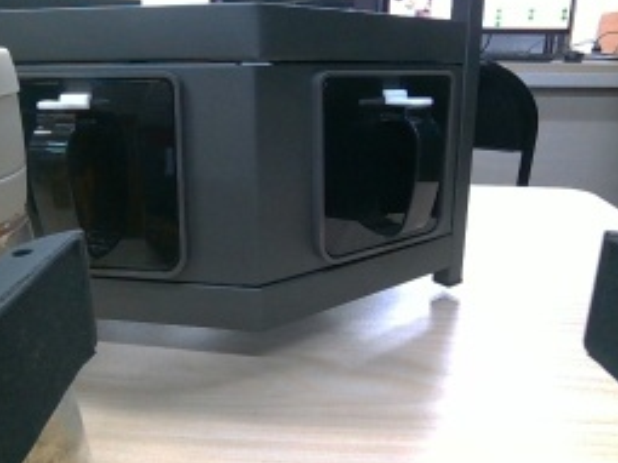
line length the spot at pixel (190, 410) to the spot at pixel (272, 435) (centimeters): 3.5
the spot at pixel (539, 156) camera depth (centimeters): 165.0
the spot at pixel (481, 216) distance from lens (centimeters): 47.1
